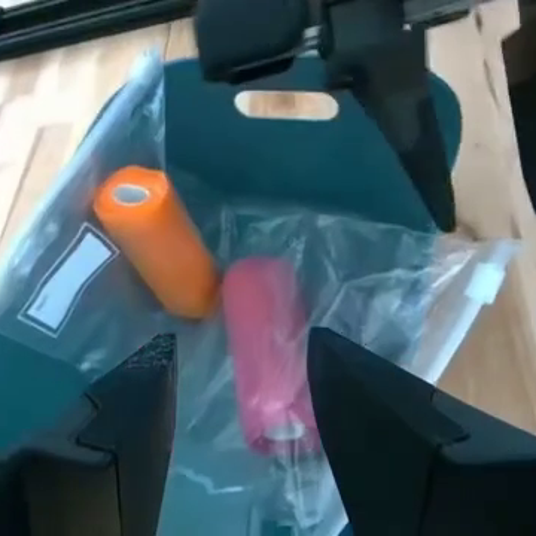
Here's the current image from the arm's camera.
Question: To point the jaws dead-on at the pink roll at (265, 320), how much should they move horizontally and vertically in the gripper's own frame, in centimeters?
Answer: To center the pink roll at (265, 320) on the tool axis, the gripper moves 2.4 centimeters to the right and 5.8 centimeters down.

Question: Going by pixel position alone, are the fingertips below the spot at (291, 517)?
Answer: No.

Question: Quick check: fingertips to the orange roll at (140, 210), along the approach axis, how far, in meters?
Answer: Roughly 0.148 meters.

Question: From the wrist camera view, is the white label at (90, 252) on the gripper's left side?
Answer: Yes

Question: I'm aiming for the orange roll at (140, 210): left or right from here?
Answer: That's left.

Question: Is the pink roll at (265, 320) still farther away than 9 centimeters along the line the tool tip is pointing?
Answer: Yes

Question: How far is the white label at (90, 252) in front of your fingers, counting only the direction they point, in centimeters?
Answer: Approx. 13.8 centimeters.

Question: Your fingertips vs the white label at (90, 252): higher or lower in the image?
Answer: In the image, the fingertips appear lower than the white label at (90, 252).

